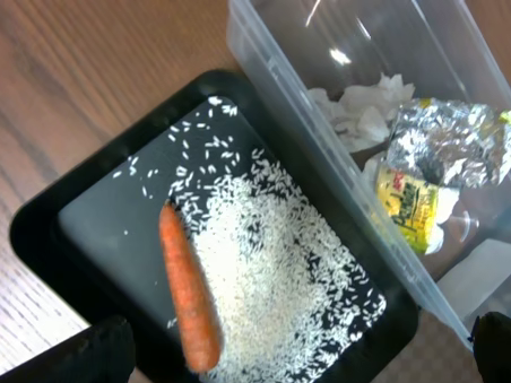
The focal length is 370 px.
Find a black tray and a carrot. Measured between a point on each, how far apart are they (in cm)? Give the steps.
Black tray: at (50, 215), depth: about 26.0 cm
Carrot: at (188, 287), depth: about 27.2 cm
Gap across the image: about 11.0 cm
Depth gap = 27.2 - 26.0 = 1.2 cm
Straight-line distance = sqrt(gap across the image^2 + depth gap^2) = sqrt(11.0^2 + 1.2^2) = 11.1 cm
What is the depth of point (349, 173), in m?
0.23
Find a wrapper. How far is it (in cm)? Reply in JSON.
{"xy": [417, 198], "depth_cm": 30.6}
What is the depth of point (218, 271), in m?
0.30
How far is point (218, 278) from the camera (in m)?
0.30
